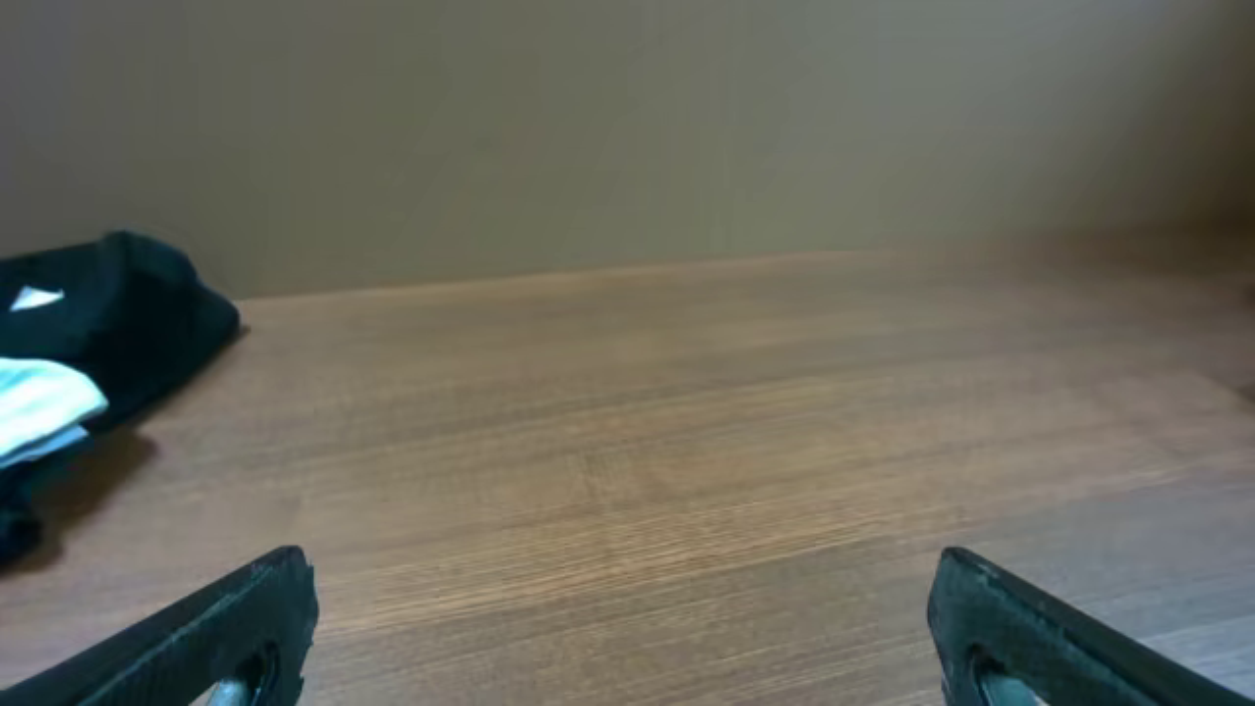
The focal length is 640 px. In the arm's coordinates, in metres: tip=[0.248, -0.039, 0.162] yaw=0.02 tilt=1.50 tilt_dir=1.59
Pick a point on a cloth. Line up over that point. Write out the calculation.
Cloth: pixel (50, 395)
Spot straight below the gripper: below the picture
Gap right in the picture ≈ -0.323 m
Gap up in the picture ≈ 0.224 m
Picture right, in the arm's axes = (cos(yaw), sin(yaw)) = (cos(0.02), sin(0.02)) = (1.000, 0.020)
Picture up, in the arm's axes = (-sin(yaw), cos(yaw)) = (-0.020, 1.000)
Move = gap right · picture right + gap up · picture up = -0.323 · (1.000, 0.020) + 0.224 · (-0.020, 1.000) = (-0.327, 0.218) m
Target = tip + move = (0.248, -0.039) + (-0.327, 0.218) = (-0.079, 0.179) m
Distance to move = √((-0.327)² + 0.218²) = 0.393 m
Lined up before moving (within 0.02 m)? 0.393 ≥ 0.02, so no
